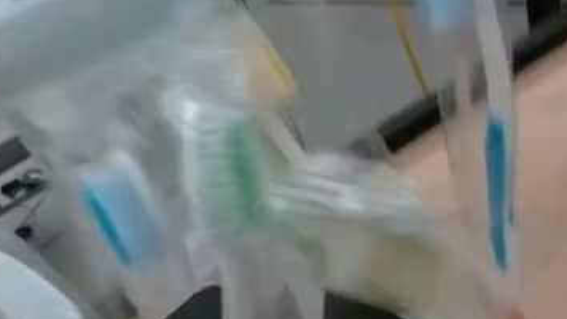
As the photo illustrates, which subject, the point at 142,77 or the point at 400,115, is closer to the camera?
the point at 142,77

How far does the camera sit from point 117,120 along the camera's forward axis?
186mm

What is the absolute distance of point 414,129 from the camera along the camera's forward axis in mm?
423

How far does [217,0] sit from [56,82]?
0.066 meters

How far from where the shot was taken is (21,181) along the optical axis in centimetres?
264.2

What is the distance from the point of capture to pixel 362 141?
1.376ft

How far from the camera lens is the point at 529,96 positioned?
1.388 ft

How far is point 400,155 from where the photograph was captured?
0.412m

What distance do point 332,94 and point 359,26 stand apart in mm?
940

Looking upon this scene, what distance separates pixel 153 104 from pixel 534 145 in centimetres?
28.0

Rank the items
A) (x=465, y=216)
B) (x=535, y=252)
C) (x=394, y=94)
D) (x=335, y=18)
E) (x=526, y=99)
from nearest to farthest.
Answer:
(x=535, y=252)
(x=465, y=216)
(x=526, y=99)
(x=394, y=94)
(x=335, y=18)

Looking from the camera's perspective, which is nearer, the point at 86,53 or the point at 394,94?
the point at 86,53

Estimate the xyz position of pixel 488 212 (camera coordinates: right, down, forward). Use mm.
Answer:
(71, 19, 188)

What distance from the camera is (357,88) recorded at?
2.695 meters

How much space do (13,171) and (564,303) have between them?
2854 mm

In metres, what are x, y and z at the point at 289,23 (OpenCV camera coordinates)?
(0.028, -1.044, 4.150)

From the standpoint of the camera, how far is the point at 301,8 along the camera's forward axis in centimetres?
437.7

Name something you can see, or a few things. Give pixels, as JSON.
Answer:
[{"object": "wrapped brush", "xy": [234, 193]}]
